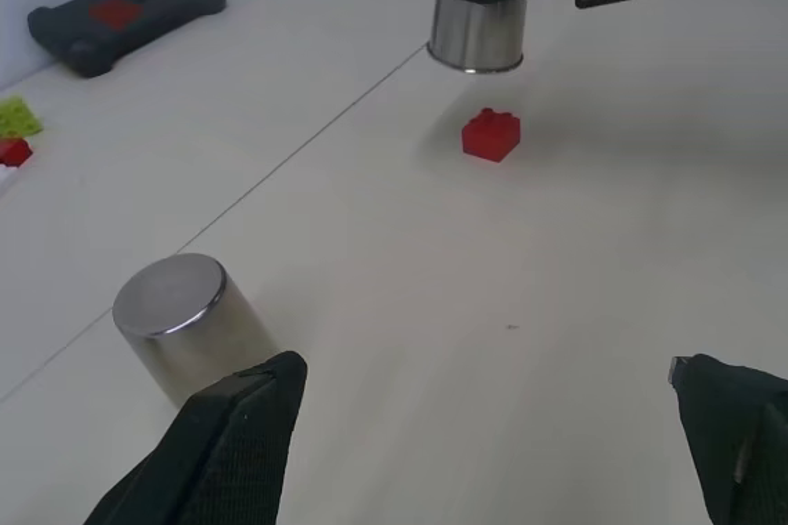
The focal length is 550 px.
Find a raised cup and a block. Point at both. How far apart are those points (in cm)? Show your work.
Raised cup: at (479, 33), depth ≈ 30.2 cm
Block: at (492, 136), depth ≈ 35.8 cm
Gap in the image plane ≈ 4.0 cm
Depth gap = 35.8 - 30.2 = 5.6 cm
Straight-line distance = √(gap in the image plane² + depth gap²) = √(4.0² + 5.6²) = 6.9 cm
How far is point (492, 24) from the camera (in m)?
0.299
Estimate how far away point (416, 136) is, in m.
0.396
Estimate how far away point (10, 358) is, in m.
0.302
